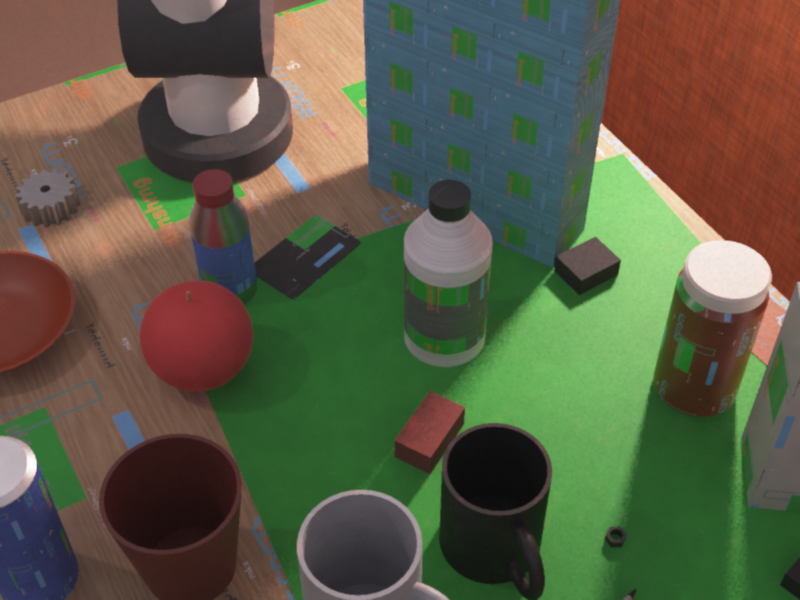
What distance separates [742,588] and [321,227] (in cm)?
45.6

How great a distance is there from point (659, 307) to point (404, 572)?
338 mm

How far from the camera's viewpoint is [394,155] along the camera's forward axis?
1024 millimetres

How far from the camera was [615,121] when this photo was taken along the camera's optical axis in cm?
151.6

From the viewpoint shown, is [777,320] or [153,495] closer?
[153,495]

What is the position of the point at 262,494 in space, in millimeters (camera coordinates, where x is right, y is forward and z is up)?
(-98, 853, -139)

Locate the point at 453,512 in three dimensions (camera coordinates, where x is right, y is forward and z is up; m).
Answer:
(0.034, 0.763, -0.136)

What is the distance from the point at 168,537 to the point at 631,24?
0.875 m

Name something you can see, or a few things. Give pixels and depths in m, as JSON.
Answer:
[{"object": "cup", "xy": [175, 513], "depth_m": 0.819}]

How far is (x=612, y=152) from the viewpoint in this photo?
3.605ft

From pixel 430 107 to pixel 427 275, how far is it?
0.562 ft

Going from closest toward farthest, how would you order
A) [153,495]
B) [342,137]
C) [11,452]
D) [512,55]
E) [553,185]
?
[11,452] → [153,495] → [512,55] → [553,185] → [342,137]

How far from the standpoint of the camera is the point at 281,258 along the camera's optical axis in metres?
1.008

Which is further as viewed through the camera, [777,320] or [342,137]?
[342,137]

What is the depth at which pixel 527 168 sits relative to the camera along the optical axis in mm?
940

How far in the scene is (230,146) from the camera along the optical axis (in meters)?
1.053

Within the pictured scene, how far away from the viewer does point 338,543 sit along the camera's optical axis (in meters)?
0.754

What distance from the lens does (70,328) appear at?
3.145ft
